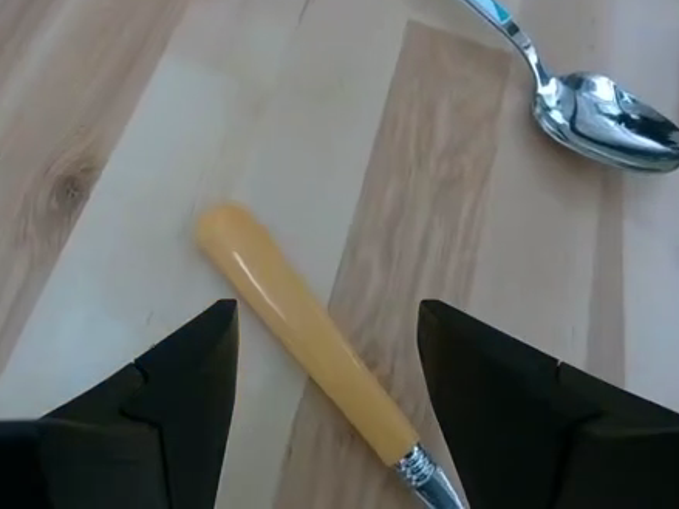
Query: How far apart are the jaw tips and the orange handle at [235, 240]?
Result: ~6 centimeters.
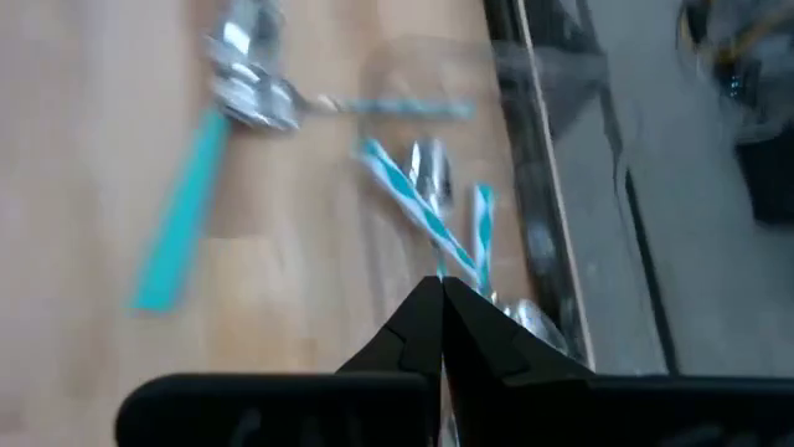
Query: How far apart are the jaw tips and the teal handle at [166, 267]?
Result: ~16 centimeters.
